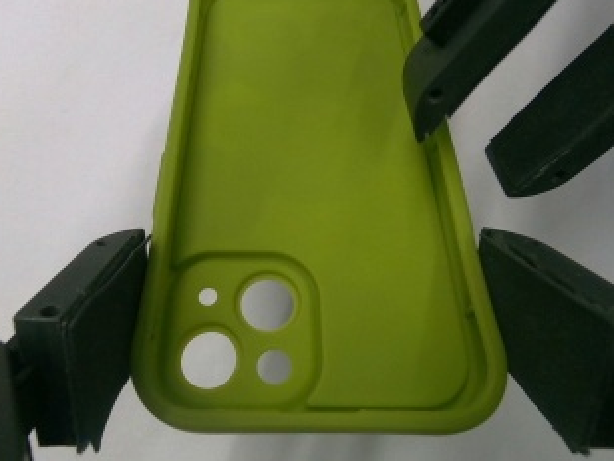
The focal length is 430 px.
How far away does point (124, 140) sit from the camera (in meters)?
0.212

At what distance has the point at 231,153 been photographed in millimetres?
107

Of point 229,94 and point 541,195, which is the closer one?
point 229,94

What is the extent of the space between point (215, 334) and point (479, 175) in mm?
120

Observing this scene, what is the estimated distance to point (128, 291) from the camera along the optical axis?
0.079 metres

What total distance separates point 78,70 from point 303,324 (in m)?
0.232

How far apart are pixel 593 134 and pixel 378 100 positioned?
5.0 cm

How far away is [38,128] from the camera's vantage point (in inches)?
8.94

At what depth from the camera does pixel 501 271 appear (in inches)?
3.29

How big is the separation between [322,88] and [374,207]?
43mm

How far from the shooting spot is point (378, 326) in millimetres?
89

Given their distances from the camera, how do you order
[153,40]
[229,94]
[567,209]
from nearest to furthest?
[229,94] < [567,209] < [153,40]

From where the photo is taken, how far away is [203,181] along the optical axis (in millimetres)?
102

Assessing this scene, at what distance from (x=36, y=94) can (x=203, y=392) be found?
0.239 m

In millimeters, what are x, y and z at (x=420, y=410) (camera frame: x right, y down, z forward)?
(21, 33, 82)

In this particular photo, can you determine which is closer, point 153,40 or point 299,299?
point 299,299

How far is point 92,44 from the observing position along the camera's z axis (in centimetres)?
24.7

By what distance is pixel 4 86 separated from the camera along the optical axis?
24.7 centimetres

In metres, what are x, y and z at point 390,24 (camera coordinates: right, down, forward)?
(0.027, -0.067, 0.143)

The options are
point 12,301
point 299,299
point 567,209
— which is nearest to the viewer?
point 299,299

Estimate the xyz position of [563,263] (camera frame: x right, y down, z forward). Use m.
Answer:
(0.042, 0.005, 0.075)

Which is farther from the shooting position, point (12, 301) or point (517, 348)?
point (12, 301)

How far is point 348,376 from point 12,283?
180mm
